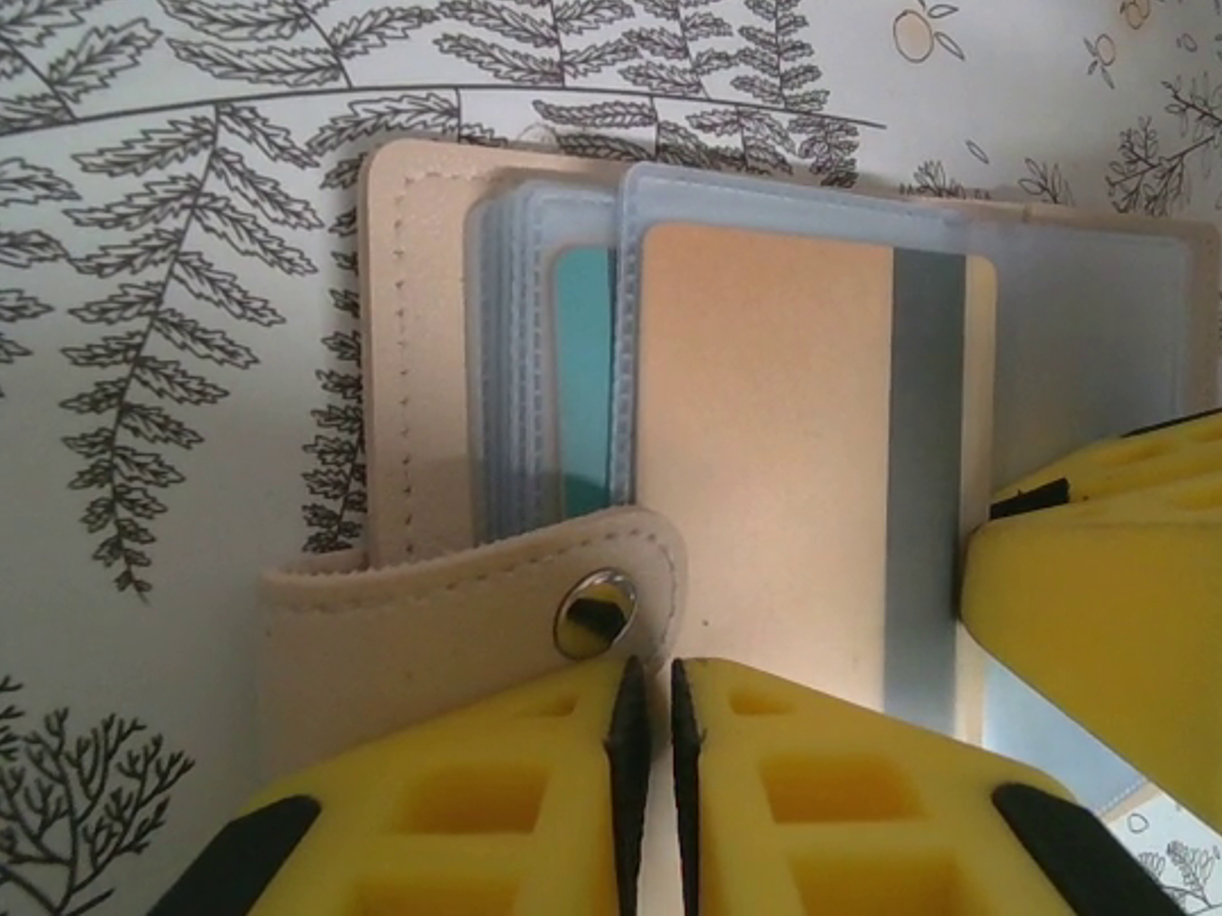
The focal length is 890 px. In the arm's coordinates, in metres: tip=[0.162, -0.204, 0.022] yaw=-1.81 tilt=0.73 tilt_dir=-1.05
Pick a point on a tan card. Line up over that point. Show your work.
Tan card: pixel (778, 443)
Where the gripper would land: (597, 667)
Offset right in the picture ≈ 0.017 m
Offset up in the picture ≈ 0.026 m
Picture right, in the arm's axes = (cos(yaw), sin(yaw)) = (cos(-1.81), sin(-1.81)) = (-0.237, -0.972)
Picture up, in the arm's axes = (-sin(yaw), cos(yaw)) = (0.972, -0.237)
Move = offset right · picture right + offset up · picture up = 0.017 · (-0.237, -0.972) + 0.026 · (0.972, -0.237) = (0.021, -0.023) m
New position = tip + move = (0.162, -0.204) + (0.021, -0.023) = (0.183, -0.227) m
Length of the move = √(0.021² + (-0.023)²) = 0.031 m
Lined up before the move (within 0.02 m)? 0.031 ≥ 0.02, so no
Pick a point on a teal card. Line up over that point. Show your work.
Teal card: pixel (581, 384)
Where the gripper would land: (597, 667)
Offset right in the picture ≈ -0.007 m
Offset up in the picture ≈ 0.033 m
Picture right, in the arm's axes = (cos(yaw), sin(yaw)) = (cos(-1.81), sin(-1.81)) = (-0.237, -0.972)
Picture up, in the arm's axes = (-sin(yaw), cos(yaw)) = (0.972, -0.237)
Move = offset right · picture right + offset up · picture up = -0.007 · (-0.237, -0.972) + 0.033 · (0.972, -0.237) = (0.034, -0.001) m
New position = tip + move = (0.162, -0.204) + (0.034, -0.001) = (0.196, -0.205) m
Length of the move = √(0.034² + (-0.001)²) = 0.034 m
Lined up before the move (within 0.02 m)? 0.034 ≥ 0.02, so no
